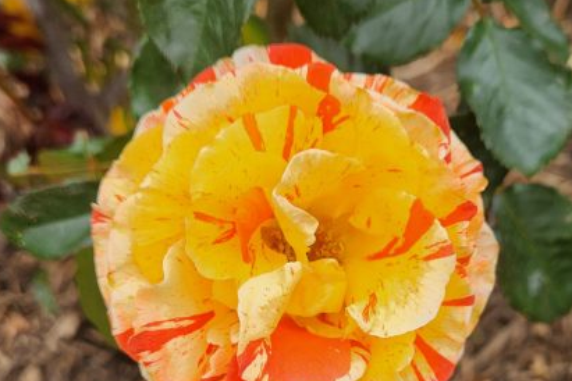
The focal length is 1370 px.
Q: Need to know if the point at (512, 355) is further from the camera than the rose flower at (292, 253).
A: yes
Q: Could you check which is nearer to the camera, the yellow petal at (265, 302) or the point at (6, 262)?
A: the yellow petal at (265, 302)
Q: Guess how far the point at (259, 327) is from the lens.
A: The camera is 0.324 m from the point at (259, 327).
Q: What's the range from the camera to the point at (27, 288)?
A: 0.604 m, roughly.
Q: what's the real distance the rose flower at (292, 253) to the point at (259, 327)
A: I get 0.041 m.
